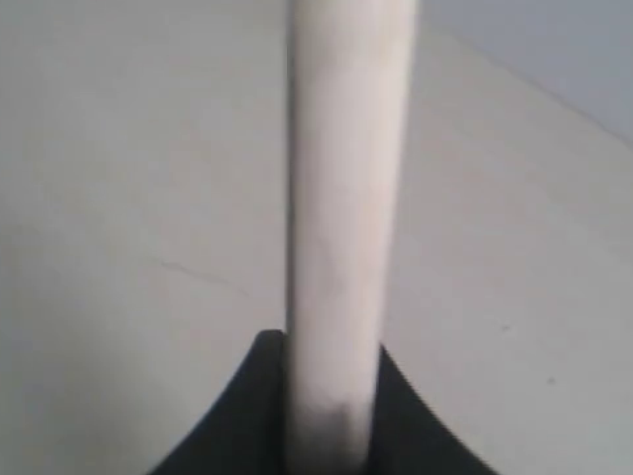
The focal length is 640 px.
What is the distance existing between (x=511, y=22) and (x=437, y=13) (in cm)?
7.8

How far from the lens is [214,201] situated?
423 mm

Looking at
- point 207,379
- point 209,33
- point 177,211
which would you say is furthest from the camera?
point 209,33

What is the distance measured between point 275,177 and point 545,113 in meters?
0.244

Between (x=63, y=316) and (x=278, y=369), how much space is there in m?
0.288

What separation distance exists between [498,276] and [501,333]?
0.142 feet

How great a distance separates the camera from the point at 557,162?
49.4cm

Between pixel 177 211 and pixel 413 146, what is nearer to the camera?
pixel 177 211

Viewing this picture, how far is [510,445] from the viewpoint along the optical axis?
0.342 m

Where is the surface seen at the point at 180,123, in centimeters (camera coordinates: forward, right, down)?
(46.6, -9.9, -8.3)

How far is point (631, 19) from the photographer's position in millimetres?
465

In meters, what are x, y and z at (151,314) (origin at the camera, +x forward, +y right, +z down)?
(0.364, -0.092, 0.043)

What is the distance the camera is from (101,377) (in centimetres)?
33.7

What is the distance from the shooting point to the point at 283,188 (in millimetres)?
439

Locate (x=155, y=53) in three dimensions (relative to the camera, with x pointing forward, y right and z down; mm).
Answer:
(516, -131, -149)

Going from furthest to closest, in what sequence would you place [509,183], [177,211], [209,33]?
[209,33], [509,183], [177,211]

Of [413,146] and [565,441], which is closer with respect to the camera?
[565,441]

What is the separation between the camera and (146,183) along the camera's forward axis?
0.425 m

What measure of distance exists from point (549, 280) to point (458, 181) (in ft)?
0.311

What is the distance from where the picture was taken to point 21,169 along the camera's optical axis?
41.9 centimetres

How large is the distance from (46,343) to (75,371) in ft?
0.079

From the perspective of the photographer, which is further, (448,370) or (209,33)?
(209,33)

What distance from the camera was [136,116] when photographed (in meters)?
0.466
